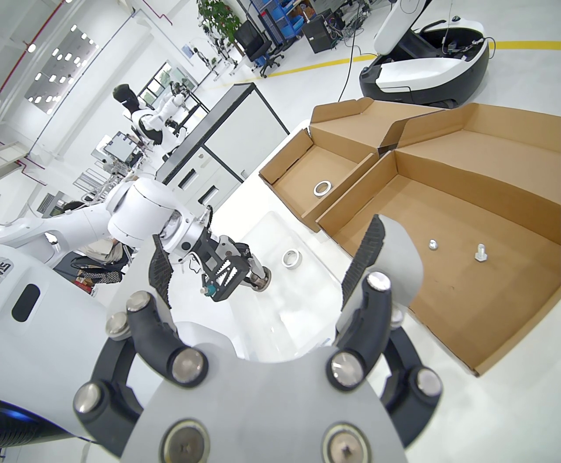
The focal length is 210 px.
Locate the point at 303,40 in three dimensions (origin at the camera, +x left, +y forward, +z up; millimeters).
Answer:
(-670, 4017, 3701)

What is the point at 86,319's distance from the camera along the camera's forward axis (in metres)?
0.36

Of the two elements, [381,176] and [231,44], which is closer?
[381,176]

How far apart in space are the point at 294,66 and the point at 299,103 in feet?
4.81

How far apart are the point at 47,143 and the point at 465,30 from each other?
307.75 inches

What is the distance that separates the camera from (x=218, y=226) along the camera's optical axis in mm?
822

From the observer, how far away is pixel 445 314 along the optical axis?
0.28m

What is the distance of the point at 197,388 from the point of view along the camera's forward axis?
54 millimetres

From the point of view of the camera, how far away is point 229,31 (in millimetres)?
3765

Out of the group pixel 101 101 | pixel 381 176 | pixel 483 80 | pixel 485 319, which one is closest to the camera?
pixel 485 319

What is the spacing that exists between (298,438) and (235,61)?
531.2 centimetres

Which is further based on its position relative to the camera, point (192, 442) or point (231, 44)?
point (231, 44)

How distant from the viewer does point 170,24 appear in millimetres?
4511

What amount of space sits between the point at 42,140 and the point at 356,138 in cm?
753.7

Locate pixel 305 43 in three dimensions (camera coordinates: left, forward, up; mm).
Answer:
(-691, 3846, 3489)

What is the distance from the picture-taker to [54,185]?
528.6 cm

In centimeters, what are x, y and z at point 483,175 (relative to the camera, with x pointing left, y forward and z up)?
(-31.1, 28.1, 7.2)

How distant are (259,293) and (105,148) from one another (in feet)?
20.71

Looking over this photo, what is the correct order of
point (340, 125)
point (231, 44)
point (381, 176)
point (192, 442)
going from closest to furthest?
point (192, 442)
point (381, 176)
point (340, 125)
point (231, 44)

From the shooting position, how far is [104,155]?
5.25 meters

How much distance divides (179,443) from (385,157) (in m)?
0.49

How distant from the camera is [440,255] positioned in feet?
1.06

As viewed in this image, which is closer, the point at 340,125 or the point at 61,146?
the point at 340,125
